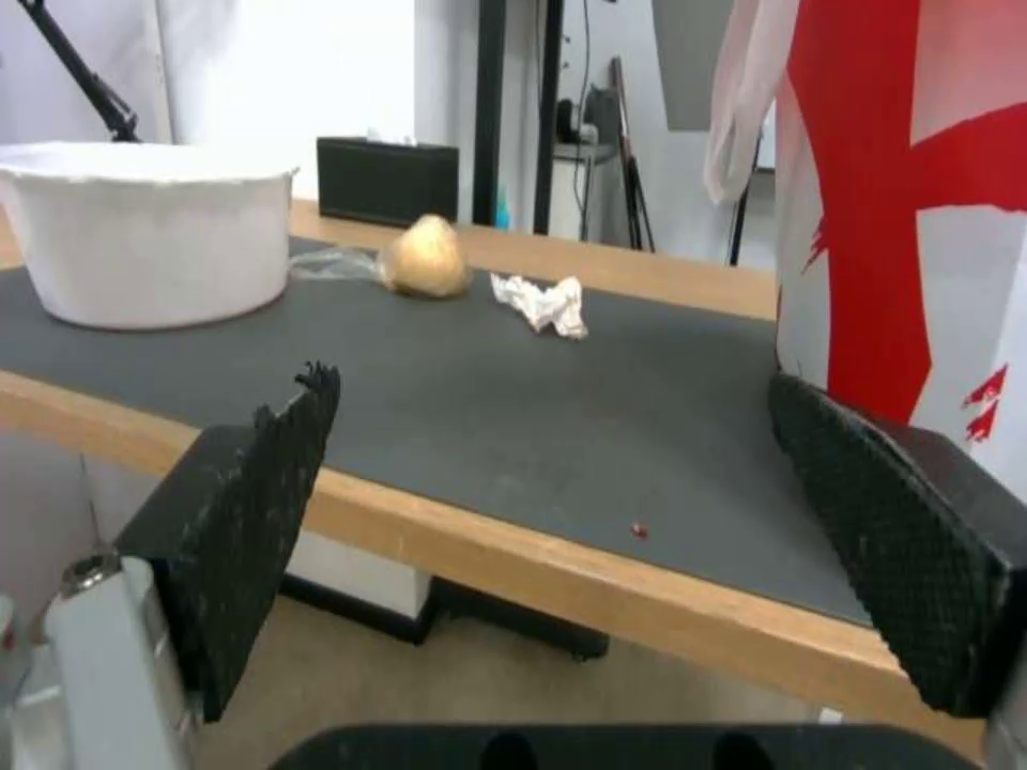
How much does the bagged pale bun at (x=423, y=263) measure along its longest side?
A: 85 millimeters
B: 187 millimeters
A

